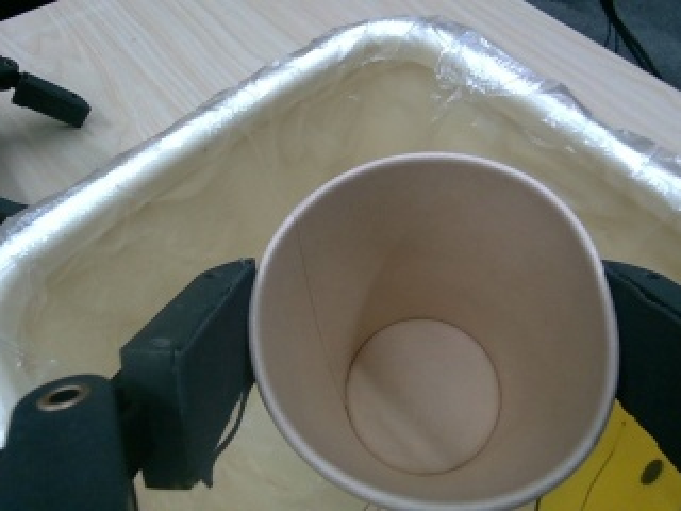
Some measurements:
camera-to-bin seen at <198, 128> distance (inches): 5.3
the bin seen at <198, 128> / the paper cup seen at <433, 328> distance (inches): 3.8
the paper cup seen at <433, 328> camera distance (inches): 6.3
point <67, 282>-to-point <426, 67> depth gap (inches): 0.9
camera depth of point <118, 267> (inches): 5.5
